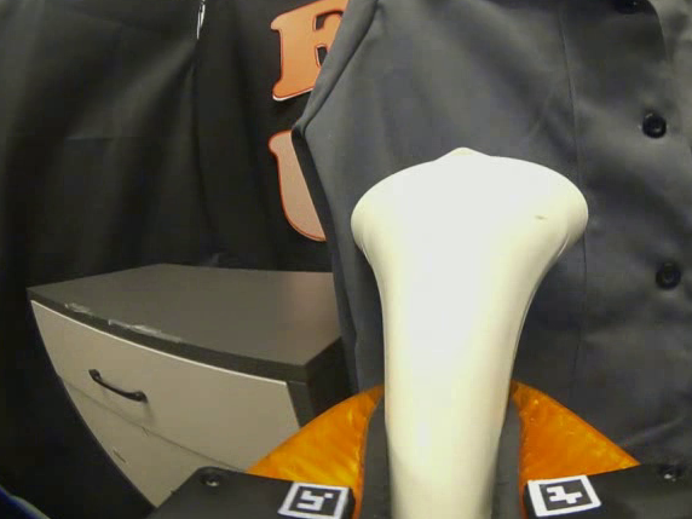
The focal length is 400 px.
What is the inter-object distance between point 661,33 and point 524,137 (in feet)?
0.401

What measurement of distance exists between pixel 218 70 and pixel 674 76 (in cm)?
120.6

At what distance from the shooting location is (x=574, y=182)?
0.185m

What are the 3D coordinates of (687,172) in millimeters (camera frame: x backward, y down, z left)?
(-145, -49, -176)

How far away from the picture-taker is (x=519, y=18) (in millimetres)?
187

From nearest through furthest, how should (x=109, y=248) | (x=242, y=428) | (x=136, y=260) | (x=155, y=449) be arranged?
(x=242, y=428)
(x=155, y=449)
(x=109, y=248)
(x=136, y=260)

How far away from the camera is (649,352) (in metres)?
0.165

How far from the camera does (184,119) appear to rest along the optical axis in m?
1.062

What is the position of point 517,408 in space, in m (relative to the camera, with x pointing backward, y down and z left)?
(-0.109, 0.056, -0.050)

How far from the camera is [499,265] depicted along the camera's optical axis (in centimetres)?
11.6

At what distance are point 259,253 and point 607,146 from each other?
40.65 inches

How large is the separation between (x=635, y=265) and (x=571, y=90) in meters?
0.122

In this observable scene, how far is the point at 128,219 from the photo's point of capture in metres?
0.910

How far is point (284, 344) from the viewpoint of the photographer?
29.4 centimetres

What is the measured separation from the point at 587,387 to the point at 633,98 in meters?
0.196

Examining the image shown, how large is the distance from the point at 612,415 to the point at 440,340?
0.162 metres

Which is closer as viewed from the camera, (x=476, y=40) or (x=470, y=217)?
(x=470, y=217)

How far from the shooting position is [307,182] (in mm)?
237

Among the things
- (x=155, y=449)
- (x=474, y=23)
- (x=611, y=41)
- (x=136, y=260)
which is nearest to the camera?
(x=611, y=41)

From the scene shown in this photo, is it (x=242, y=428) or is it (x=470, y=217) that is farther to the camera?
(x=242, y=428)

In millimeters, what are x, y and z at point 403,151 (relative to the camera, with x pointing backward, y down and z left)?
(-228, -74, -33)

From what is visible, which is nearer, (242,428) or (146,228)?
(242,428)

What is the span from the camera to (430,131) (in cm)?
22.0
